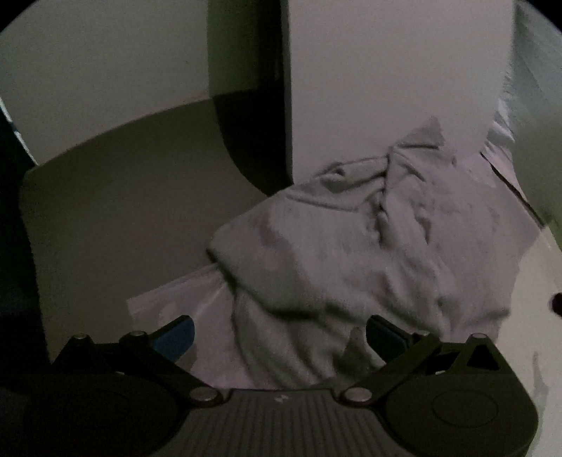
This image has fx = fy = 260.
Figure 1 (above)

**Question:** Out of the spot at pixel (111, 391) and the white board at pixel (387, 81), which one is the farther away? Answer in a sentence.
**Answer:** That would be the white board at pixel (387, 81).

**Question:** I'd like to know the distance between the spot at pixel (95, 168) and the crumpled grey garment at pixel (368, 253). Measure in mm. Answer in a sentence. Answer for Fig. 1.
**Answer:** I get 241 millimeters.

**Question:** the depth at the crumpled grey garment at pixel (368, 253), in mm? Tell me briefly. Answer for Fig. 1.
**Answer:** Depth: 188 millimeters.

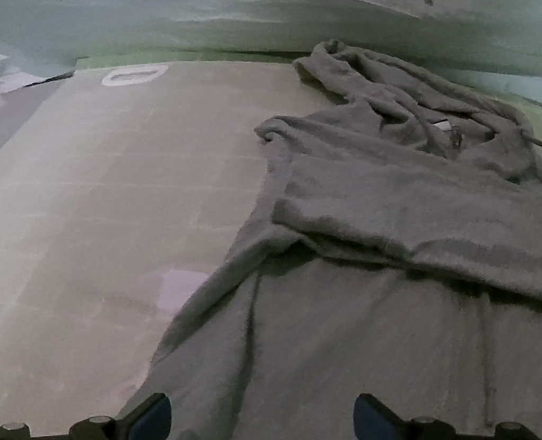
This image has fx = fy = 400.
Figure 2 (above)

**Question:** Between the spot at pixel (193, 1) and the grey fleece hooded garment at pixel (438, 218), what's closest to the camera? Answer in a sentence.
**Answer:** The nearer one is the grey fleece hooded garment at pixel (438, 218).

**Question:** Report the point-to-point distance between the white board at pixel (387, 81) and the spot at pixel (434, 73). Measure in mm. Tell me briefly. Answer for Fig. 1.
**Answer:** About 68 millimeters, straight-line.

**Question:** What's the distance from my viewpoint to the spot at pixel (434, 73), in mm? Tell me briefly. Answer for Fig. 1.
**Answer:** 174 millimeters or so.

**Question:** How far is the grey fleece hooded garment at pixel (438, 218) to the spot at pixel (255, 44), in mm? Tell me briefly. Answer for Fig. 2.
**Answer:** Roughly 384 millimeters.

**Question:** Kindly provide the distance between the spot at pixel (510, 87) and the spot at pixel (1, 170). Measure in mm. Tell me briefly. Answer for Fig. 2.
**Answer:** approx 681 millimeters

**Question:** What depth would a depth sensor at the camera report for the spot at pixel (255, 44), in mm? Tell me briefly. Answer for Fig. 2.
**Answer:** Close to 526 millimeters.

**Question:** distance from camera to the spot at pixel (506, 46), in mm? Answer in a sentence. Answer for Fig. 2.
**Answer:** It's about 433 millimeters away.

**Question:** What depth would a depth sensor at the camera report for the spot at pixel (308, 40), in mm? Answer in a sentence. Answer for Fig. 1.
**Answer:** I'd estimate 123 millimeters.

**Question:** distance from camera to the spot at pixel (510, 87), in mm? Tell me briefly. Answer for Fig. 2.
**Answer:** Approximately 489 millimeters.

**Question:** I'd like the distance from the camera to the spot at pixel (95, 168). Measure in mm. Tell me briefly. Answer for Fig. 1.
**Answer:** Close to 184 millimeters.

